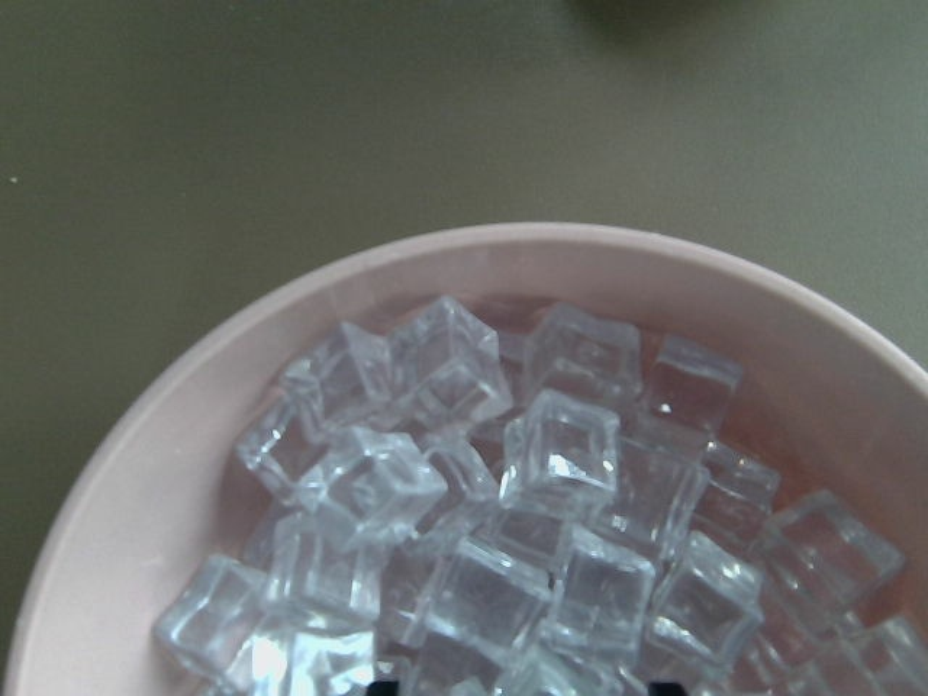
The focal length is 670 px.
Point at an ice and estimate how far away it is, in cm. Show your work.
Pixel: (561, 448)
Edges: (553, 513), (569, 398)
Size in the image = √((569 − 553)² + (513 − 398)²) = 116 px
Physical size ≈ 2.9 cm
Depth = focal length × physical size / size in the image = 670 × 2.9 / 116 = 16.8 cm
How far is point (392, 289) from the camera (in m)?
0.137
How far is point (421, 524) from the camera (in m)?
0.167
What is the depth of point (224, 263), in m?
0.223
